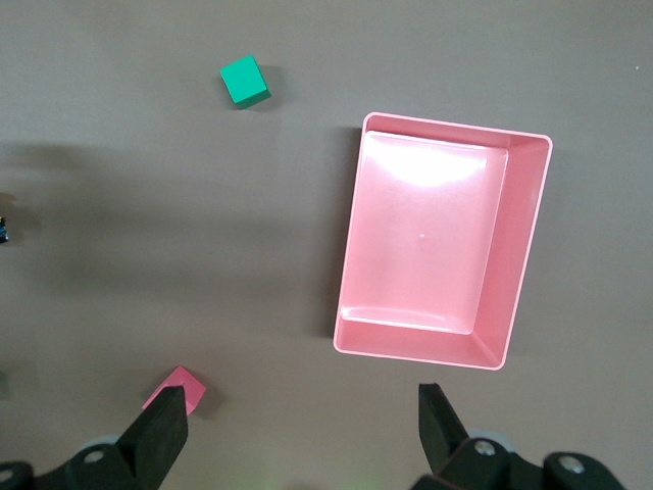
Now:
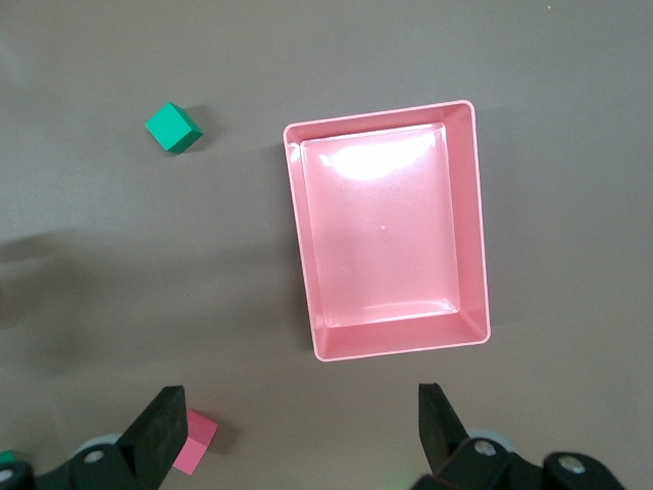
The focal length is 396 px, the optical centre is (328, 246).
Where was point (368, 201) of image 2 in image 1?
[416, 206]
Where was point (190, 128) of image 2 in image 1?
[265, 86]
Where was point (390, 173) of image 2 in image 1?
[444, 184]
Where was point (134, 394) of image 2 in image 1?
[128, 338]
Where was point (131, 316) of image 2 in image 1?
[146, 260]
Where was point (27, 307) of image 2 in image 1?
[39, 223]
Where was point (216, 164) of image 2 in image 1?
[277, 130]
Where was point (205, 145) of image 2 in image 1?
[270, 108]
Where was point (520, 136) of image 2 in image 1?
[575, 183]
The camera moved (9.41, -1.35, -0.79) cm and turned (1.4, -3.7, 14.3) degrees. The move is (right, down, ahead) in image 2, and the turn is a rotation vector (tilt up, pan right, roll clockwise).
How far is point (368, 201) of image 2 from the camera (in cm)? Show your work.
Same point in image 1: (416, 206)
Lens distortion: small
Corrected for the turn = (416, 206) rotated by (-1.4, 3.7, -14.3) degrees = (431, 191)
Disparity in x = 431 − 368 = 63 px
Pixels from centre = 431 − 328 = 103 px
Depth = (focal length × move right − pixels from centre × move ahead) / disparity = (396 × 9.41 − 103 × (-0.79)) / 63 = (3726.36 − (-81.37)) / 63 = 3807.73 / 63 = 60.4 cm
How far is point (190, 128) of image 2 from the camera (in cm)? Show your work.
Same point in image 1: (265, 86)
Lens distortion: small
Corrected for the turn = (265, 86) rotated by (-1.4, 3.7, -14.3) degrees = (256, 116)
Disparity in x = 256 − 190 = 66 px
Pixels from centre = 256 − 328 = -72 px
Depth = (focal length × move right − pixels from centre × move ahead) / disparity = (396 × 9.41 − (-72) × (-0.79)) / 66 = (3726.36 − 56.88) / 66 = 3669.48 / 66 = 55.6 cm
